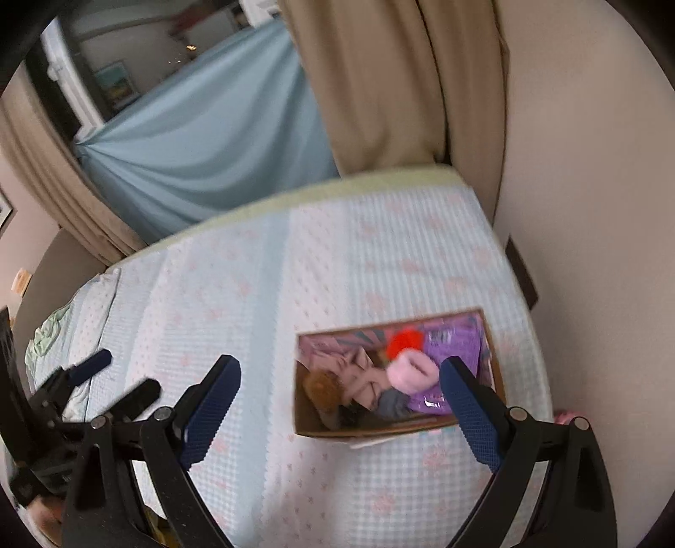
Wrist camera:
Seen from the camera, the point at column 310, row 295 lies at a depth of 603 mm.
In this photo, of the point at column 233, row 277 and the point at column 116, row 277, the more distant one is the point at column 116, row 277.
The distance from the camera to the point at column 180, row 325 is 670 mm.
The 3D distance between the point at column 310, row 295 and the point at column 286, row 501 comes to 456 mm.
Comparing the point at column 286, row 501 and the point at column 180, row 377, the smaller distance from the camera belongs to the point at column 286, row 501.
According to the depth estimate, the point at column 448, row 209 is 630 mm from the camera.
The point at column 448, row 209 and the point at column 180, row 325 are 832 mm apart.
